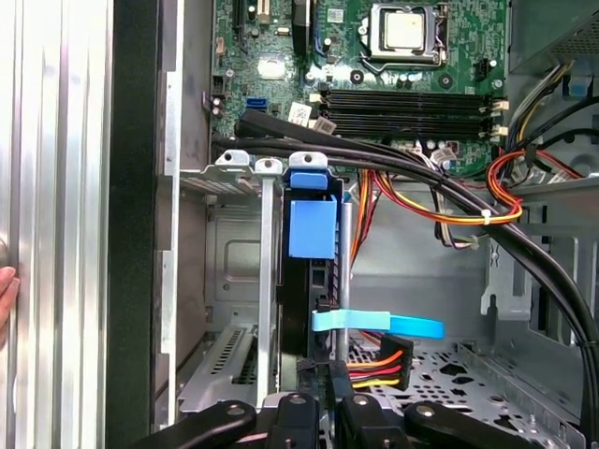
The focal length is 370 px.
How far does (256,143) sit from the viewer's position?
0.821 feet

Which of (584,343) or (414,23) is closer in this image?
(584,343)

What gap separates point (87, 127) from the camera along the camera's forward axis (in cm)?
32.2

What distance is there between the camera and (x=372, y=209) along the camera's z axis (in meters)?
0.321

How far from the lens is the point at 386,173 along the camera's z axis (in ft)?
0.823

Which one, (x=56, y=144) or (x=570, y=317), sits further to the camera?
(x=56, y=144)

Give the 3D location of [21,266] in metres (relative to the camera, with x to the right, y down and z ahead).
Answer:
(-0.246, 0.033, 0.323)

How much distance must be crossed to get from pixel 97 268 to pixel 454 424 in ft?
1.039

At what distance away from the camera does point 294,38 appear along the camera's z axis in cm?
26.3

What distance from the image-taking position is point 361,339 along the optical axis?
31.9 centimetres

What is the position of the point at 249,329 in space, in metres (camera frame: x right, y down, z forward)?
(-0.042, 0.084, 0.308)

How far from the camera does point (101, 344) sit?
12.87 inches

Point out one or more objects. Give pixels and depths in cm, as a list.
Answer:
- disk (312, 227): 16.7 cm

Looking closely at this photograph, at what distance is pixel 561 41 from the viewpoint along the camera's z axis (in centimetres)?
26.3

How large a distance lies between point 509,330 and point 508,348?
1.5 centimetres

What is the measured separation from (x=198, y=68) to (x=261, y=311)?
19.5 centimetres

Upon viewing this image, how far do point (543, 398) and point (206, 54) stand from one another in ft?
1.112
